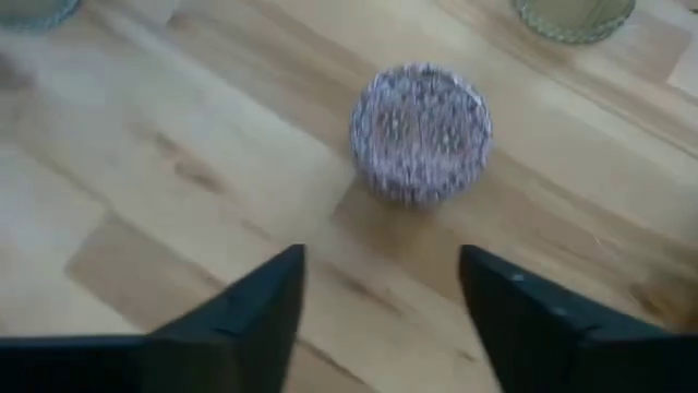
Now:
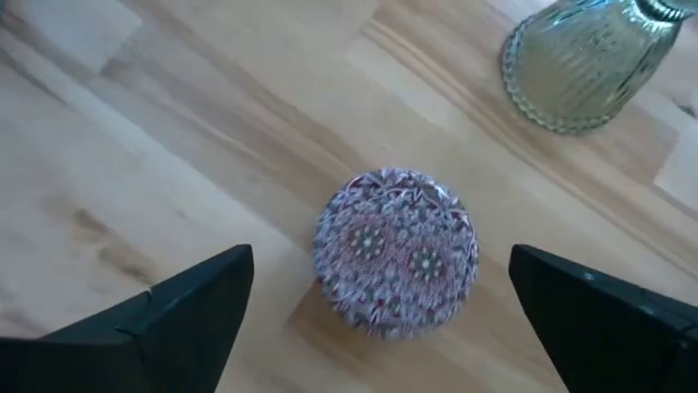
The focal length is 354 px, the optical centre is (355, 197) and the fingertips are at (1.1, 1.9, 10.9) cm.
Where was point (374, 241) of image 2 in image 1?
[401, 122]
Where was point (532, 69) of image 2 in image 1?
out of view
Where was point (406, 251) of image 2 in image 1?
[428, 129]
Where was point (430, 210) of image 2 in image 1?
[447, 94]
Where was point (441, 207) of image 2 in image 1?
[456, 91]
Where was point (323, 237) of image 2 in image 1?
[357, 120]
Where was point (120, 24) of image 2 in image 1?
out of view
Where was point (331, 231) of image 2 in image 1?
[363, 116]
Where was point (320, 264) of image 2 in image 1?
[356, 140]
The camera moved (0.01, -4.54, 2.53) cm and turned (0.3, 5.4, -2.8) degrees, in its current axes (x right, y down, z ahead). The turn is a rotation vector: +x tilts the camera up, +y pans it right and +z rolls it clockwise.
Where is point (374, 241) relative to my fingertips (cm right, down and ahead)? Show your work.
Same point in image 1: (401, 122)
Lens distortion: small
With the camera's turn undone = (401, 122) rotated by (-0.3, -5.4, 2.8) degrees = (371, 126)
Shift in y = 126 - 241 = -115 px
Pixels from centre = 126 - 197 = -71 px
Depth = (focal length * move down - pixels from centre * move ahead) / shift = (354 * (-4.54) - (-71) * 2.53) / (-115) = (-1607.16 - (-179.63)) / (-115) = -1427.53 / (-115) = 12.4 cm
Right of the camera = (x - centre x) * depth / focal length = (374 - 355) * 12.4 / 354 = 0.7 cm
Down from the camera = (y - centre y) * depth / focal length = (241 - 197) * 12.4 / 354 = 1.5 cm
Offset = (right, down, depth) - fingertips = (0.7, 1.5, 12.4) - (1.1, 1.9, 10.9) = (-0.4, -0.4, 1.5) cm
Would closing now pinch that exact spot? maybe
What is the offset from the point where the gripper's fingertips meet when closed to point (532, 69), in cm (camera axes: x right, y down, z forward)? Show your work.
Same point in image 1: out of view, so can't triangulate
Depth: about 17.2 cm
Right of the camera = (x - centre x) * depth / focal length = (532 - 355) * 17.2 / 354 = 8.6 cm
Down from the camera = (y - centre y) * depth / focal length = (69 - 197) * 17.2 / 354 = -6.2 cm
Offset = (right, down, depth) - fingertips = (8.6, -6.2, 17.2) - (1.1, 1.9, 10.9) = (7.5, -8.1, 6.3) cm
Would closing now pinch that exact spot? no
